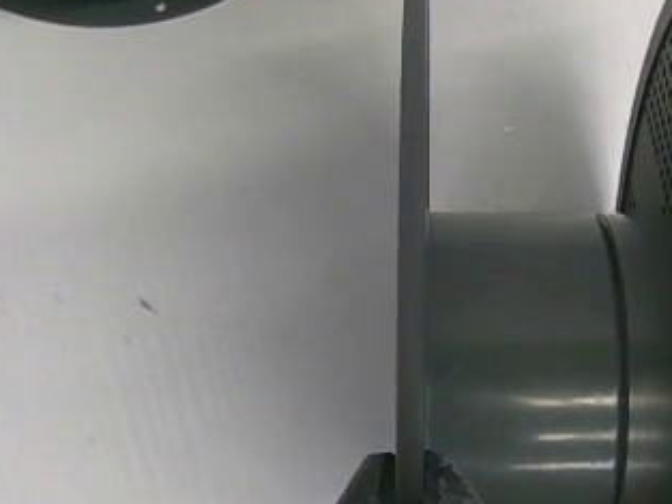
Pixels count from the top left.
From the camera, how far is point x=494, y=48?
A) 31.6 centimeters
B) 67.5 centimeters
A

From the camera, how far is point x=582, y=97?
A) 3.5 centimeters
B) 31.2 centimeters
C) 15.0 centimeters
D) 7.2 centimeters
B

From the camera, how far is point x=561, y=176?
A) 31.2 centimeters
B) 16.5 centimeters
A

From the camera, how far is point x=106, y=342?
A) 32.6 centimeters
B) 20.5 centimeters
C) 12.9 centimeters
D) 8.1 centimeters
A

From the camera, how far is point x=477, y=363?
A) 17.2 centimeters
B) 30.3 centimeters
A

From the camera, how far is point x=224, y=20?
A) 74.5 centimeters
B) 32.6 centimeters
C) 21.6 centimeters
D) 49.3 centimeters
B

